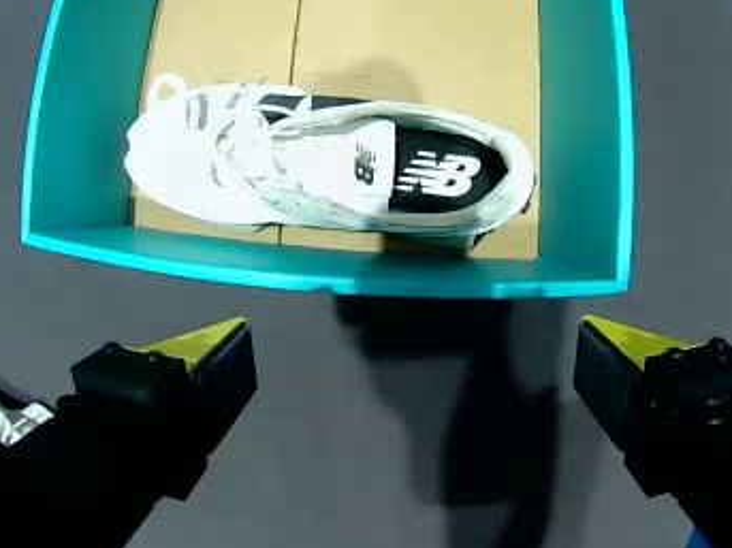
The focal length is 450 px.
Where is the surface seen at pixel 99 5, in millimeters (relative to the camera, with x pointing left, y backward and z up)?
(211, -254, 184)

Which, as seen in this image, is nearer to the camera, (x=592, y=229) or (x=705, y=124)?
(x=592, y=229)

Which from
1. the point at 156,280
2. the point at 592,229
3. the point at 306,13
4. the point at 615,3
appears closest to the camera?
the point at 615,3

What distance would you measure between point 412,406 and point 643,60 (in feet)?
1.259

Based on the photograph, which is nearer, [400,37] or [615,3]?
[615,3]

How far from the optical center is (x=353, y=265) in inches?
10.98

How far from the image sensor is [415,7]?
0.329 meters

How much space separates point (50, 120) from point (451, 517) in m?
0.471

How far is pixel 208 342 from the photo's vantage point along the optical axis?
105 mm

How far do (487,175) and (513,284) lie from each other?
10.6 cm

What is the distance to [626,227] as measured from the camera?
220 millimetres

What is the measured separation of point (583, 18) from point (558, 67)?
57 millimetres

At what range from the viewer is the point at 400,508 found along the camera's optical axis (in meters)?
0.400

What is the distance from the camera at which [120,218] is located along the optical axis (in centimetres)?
35.5

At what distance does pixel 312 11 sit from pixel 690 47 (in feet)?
1.245

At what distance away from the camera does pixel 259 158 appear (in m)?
0.269

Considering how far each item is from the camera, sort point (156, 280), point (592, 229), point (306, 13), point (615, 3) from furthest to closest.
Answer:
point (156, 280), point (306, 13), point (592, 229), point (615, 3)

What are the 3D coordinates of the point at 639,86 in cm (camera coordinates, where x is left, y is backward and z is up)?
(-25.4, -33.8, 16.4)

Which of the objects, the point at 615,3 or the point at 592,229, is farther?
the point at 592,229

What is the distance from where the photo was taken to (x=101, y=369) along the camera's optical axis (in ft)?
0.257

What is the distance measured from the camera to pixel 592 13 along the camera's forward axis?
22.7cm

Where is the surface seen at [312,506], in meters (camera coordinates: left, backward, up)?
(0.056, -0.403, -0.232)

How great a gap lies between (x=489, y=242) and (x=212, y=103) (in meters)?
0.237
